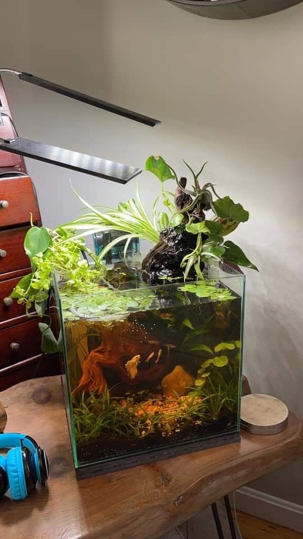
The distance from the camera to the black light arm at (x=88, y=99) is 1.36 metres.
The camera sees the black aquarium base trim at (x=154, y=456) at a depth of 1.33 metres.
The estimated depth of the headphone ear cup at (x=16, y=474) from the camera is 1.21 metres.
The estimated depth of the round marble disc at (x=263, y=414) from the camera is 1.43 metres.
Seen from the camera, the surface at (x=18, y=27) lies at a depth of 1.76 metres.
The distance from the camera to the surface at (x=263, y=70) exceeds that to the surface at (x=169, y=382) by 0.26 metres.
In this image, the depth of the surface at (x=185, y=263) is roughly 1.35 metres.
